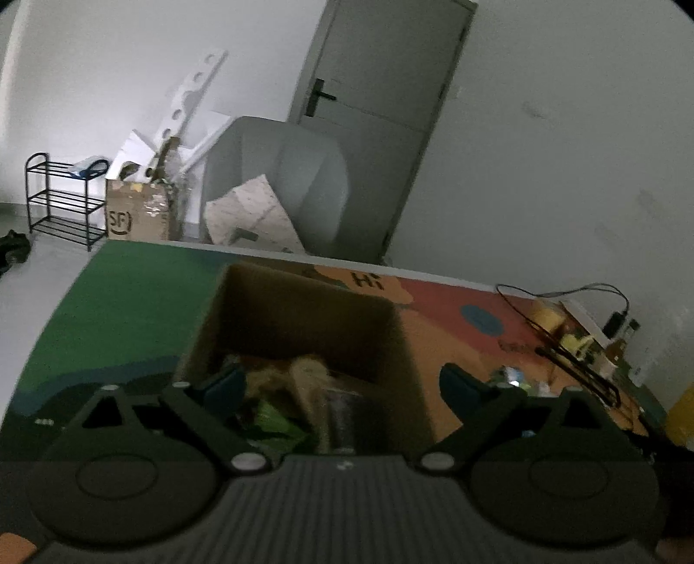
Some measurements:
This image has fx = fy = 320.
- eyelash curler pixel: not in view
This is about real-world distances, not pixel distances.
- point (193, 235) to point (336, 97) straight line: 3.9 feet
- point (581, 435) depth estimate: 0.2 feet
- pixel of the cardboard box: (304, 321)
